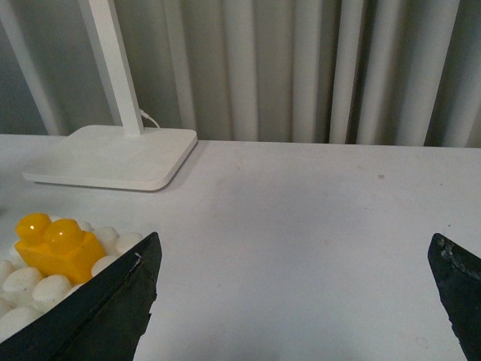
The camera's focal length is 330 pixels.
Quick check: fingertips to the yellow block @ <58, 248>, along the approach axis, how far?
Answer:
Around 10.8 centimeters forward.
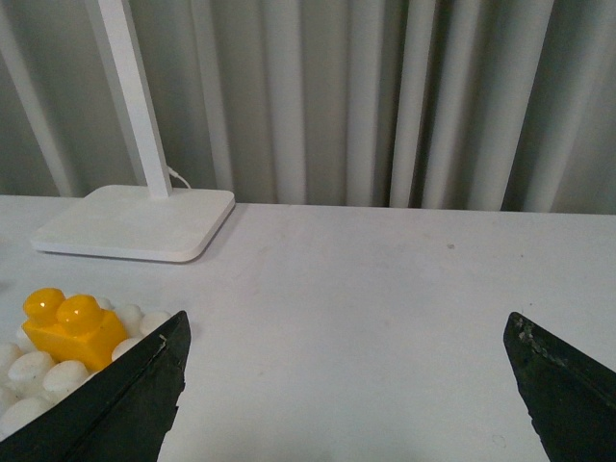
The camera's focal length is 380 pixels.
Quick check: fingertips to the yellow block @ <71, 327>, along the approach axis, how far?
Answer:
Around 10.9 centimeters forward.
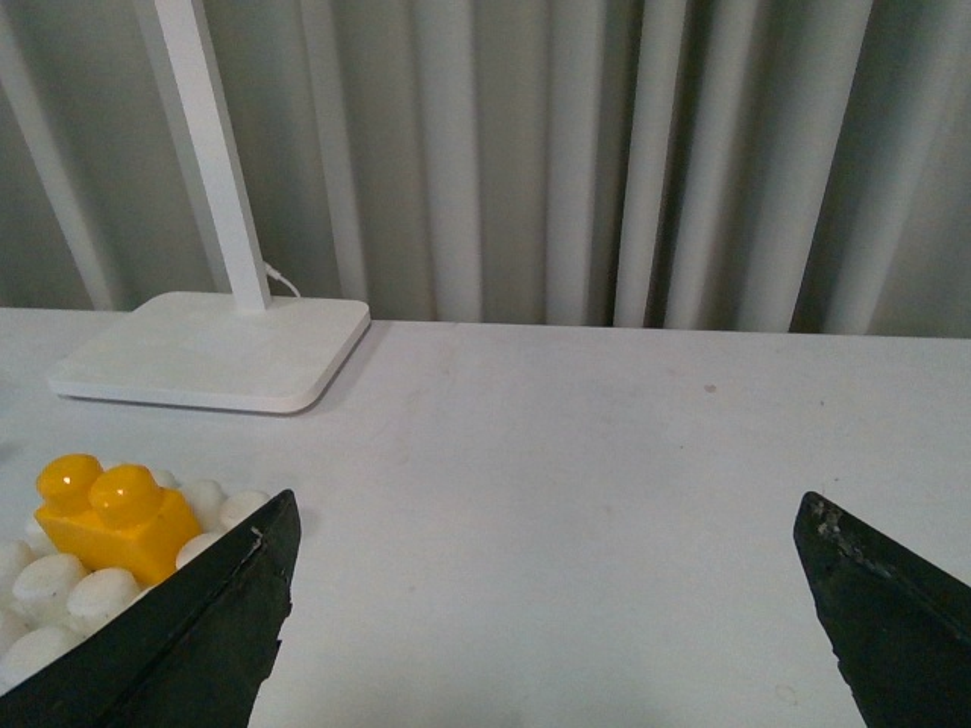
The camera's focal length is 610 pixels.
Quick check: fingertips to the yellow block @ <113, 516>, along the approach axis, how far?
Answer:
Around 10.9 centimeters forward.
